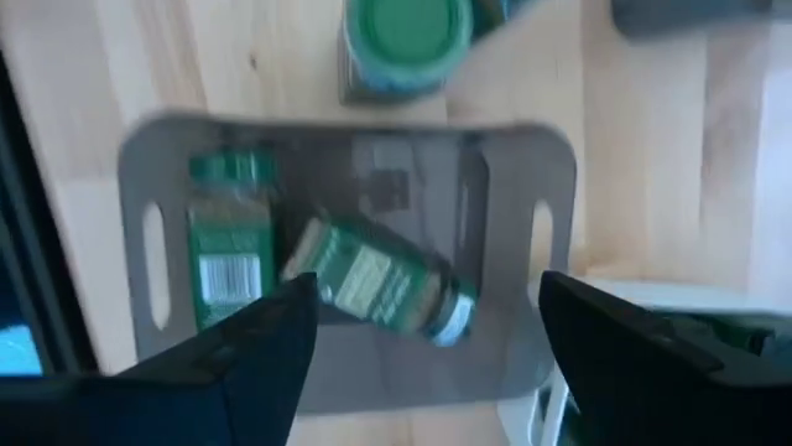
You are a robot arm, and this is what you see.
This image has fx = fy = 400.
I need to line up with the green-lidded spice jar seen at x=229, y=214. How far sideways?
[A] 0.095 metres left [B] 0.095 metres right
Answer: [A]
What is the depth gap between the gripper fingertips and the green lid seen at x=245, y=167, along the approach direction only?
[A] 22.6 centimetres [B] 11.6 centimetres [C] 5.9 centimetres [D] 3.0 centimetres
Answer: [B]
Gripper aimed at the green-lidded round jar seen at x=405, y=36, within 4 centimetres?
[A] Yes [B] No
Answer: [B]
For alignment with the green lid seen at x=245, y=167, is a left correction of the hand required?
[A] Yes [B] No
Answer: [A]
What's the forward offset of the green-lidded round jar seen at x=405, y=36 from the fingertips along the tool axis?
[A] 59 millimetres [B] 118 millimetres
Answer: [A]
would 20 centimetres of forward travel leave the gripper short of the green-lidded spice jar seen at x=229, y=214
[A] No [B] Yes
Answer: [A]
